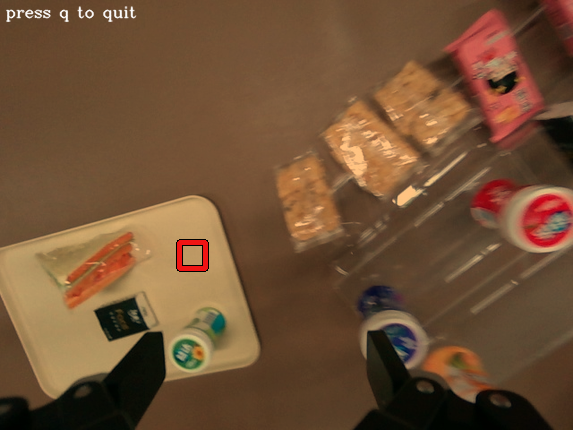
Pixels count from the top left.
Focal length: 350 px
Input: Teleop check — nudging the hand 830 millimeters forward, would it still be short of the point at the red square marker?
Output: nope
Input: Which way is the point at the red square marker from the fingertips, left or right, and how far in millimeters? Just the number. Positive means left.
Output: 134
